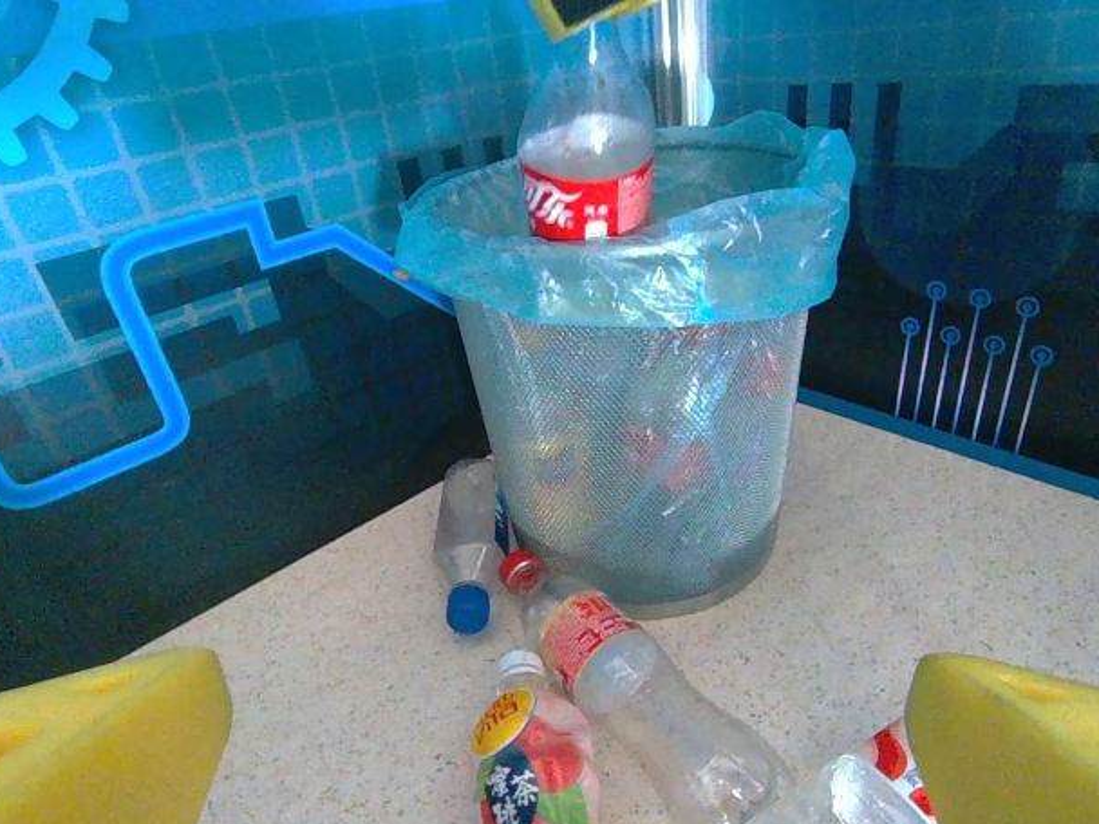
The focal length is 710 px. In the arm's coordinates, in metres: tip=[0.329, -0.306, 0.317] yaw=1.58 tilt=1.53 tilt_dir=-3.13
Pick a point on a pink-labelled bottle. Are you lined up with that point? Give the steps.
Pink-labelled bottle: at (539, 790)
Going straight down, the gripper lands: below the image
Offset right in the image ~ -0.036 m
Offset up in the image ~ 0.145 m
Image right, in the arm's axes = (cos(yaw), sin(yaw)) = (cos(1.58), sin(1.58)) = (-0.009, 1.000)
Image up, in the arm's axes = (-sin(yaw), cos(yaw)) = (-1.000, -0.009)
Move = offset right * image right + offset up * image up = -0.036 * (-0.009, 1.000) + 0.145 * (-1.000, -0.009) = (-0.145, -0.037) m
New position = tip + move = (0.329, -0.306) + (-0.145, -0.037) = (0.184, -0.343) m
Distance to move = sqrt((-0.145)**2 + (-0.037)**2) = 0.150 m
Lined up (within 0.02 m)? 0.150 >= 0.02, so no
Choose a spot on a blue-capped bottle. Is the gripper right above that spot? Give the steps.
Blue-capped bottle: at (467, 546)
Going straight down, the gripper lands: below the image
Offset right in the image ~ -0.099 m
Offset up in the image ~ 0.349 m
Image right, in the arm's axes = (cos(yaw), sin(yaw)) = (cos(1.58), sin(1.58)) = (-0.009, 1.000)
Image up, in the arm's axes = (-sin(yaw), cos(yaw)) = (-1.000, -0.009)
Move = offset right * image right + offset up * image up = -0.099 * (-0.009, 1.000) + 0.349 * (-1.000, -0.009) = (-0.348, -0.102) m
New position = tip + move = (0.329, -0.306) + (-0.348, -0.102) = (-0.019, -0.408) m
Distance to move = sqrt((-0.348)**2 + (-0.102)**2) = 0.363 m
Lined up (within 0.02 m)? 0.363 >= 0.02, so no
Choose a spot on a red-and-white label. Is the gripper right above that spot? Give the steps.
Red-and-white label: at (566, 208)
Going straight down, the gripper lands: below the image
Offset right in the image ~ 0.000 m
Offset up in the image ~ 0.304 m
Image right, in the arm's axes = (cos(yaw), sin(yaw)) = (cos(1.58), sin(1.58)) = (-0.009, 1.000)
Image up, in the arm's axes = (-sin(yaw), cos(yaw)) = (-1.000, -0.009)
Move = offset right * image right + offset up * image up = 0.000 * (-0.009, 1.000) + 0.304 * (-1.000, -0.009) = (-0.304, -0.003) m
New position = tip + move = (0.329, -0.306) + (-0.304, -0.003) = (0.025, -0.309) m
Distance to move = sqrt((-0.304)**2 + (-0.003)**2) = 0.304 m
Lined up (within 0.02 m)? 0.304 >= 0.02, so no
